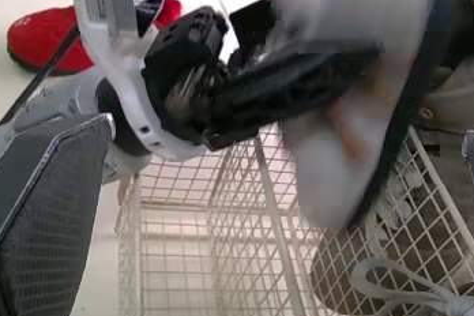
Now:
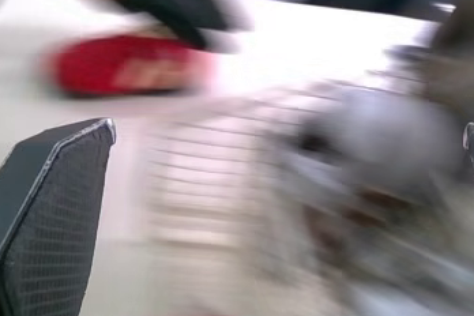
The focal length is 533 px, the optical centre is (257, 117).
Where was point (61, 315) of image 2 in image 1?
on the gripper
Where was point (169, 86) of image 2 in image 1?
hidden
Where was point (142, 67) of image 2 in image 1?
hidden
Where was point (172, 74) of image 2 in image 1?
hidden
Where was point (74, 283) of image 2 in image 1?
on the gripper
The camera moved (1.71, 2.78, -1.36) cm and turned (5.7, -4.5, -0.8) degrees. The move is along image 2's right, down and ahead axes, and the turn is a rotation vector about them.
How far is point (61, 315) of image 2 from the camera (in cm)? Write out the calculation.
Match in image 1: it moves with the camera, so can't triangulate
Estimated depth ≈ 7.5 cm
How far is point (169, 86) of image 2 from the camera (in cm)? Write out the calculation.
Match in image 1: hidden, so can't triangulate
Estimated depth ≈ 51.0 cm
